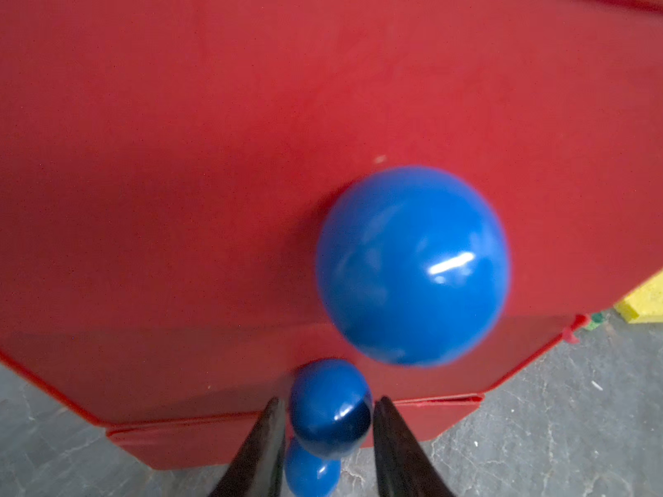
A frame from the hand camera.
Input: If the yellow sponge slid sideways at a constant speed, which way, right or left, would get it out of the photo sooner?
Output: right
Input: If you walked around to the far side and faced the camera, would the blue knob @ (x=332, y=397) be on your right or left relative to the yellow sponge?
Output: right
